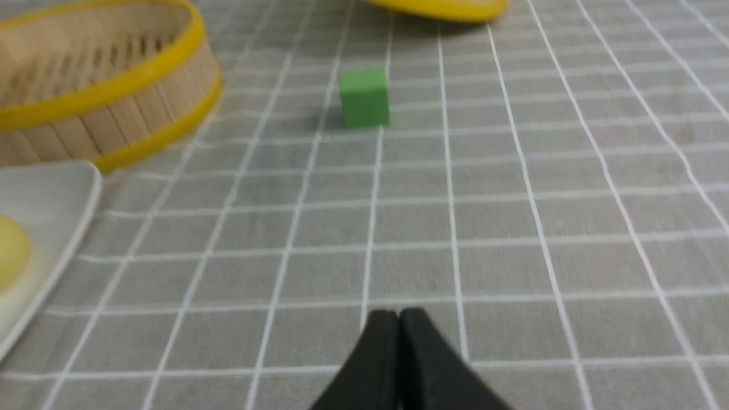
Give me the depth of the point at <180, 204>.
Approx. 36.0 cm.

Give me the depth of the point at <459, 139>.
Approx. 38.7 cm.

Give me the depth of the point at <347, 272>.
Approx. 29.5 cm.

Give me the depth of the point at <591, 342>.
Approx. 24.6 cm.

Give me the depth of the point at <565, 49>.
Approx. 47.9 cm.

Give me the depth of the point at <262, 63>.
Approx. 52.4 cm.

